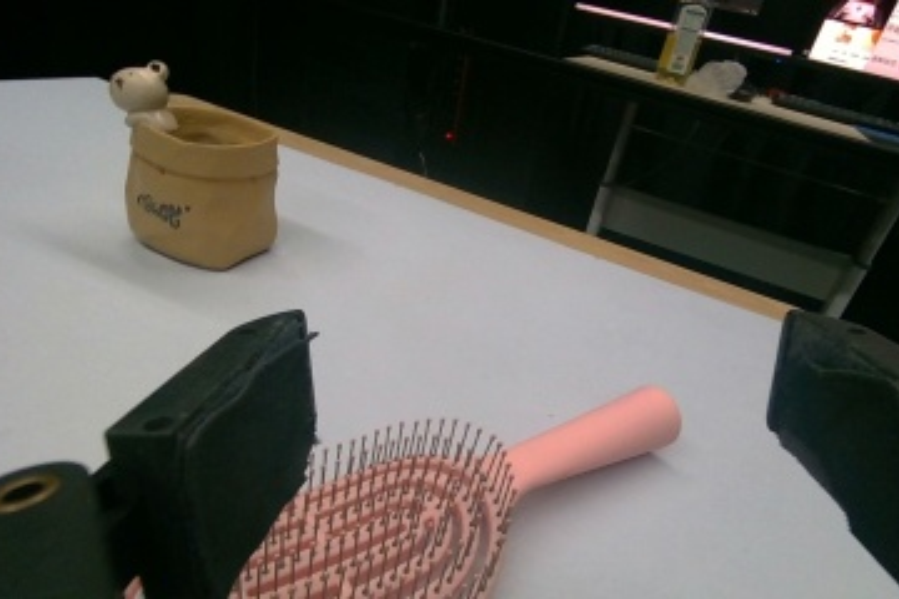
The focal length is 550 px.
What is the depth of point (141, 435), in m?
0.058
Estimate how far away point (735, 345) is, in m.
0.375
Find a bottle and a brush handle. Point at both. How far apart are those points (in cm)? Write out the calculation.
Bottle: pixel (682, 43), depth ≈ 118.1 cm
Brush handle: pixel (630, 428), depth ≈ 23.5 cm
Offset in the image plane ≈ 70.8 cm
Depth offset = 118.1 - 23.5 = 94.6 cm
Total distance = √(offset in the image plane² + depth offset²) = √(70.8² + 94.6²) = 118.2 cm
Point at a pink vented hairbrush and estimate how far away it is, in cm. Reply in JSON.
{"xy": [393, 527], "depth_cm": 18.0}
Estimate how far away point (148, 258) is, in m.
0.321
